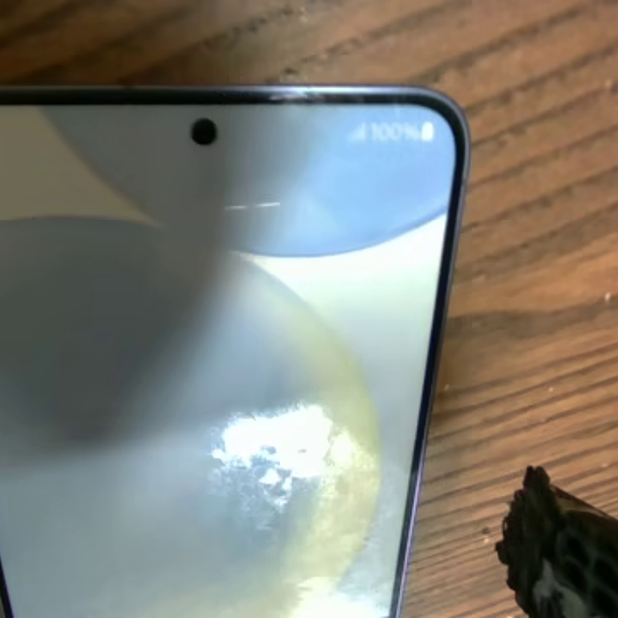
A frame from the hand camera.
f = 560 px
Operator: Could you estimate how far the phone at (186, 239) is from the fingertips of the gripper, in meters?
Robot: 0.048
